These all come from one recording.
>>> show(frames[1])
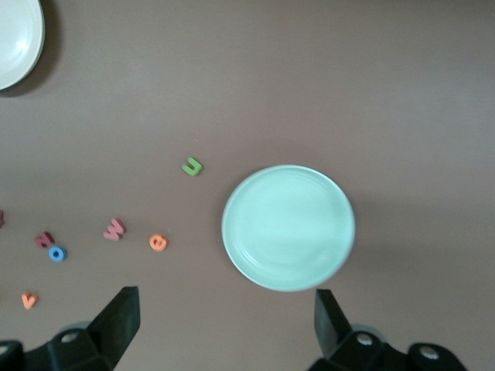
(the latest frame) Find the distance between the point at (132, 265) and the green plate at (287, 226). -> 26.7cm
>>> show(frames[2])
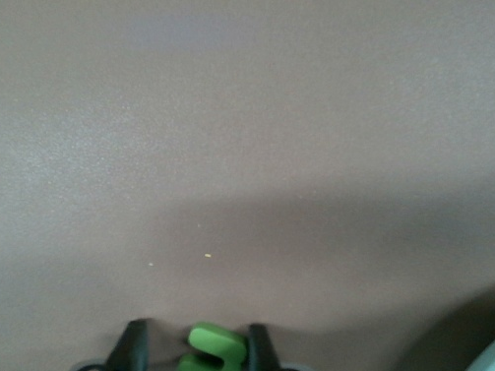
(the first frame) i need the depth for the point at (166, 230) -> 48.7cm
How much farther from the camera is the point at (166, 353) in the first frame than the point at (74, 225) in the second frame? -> 37.5cm
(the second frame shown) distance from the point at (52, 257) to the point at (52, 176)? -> 3.3cm
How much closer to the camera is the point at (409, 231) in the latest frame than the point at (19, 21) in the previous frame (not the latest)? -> 28.5cm
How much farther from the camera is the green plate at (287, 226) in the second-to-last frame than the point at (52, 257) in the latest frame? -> 32.2cm
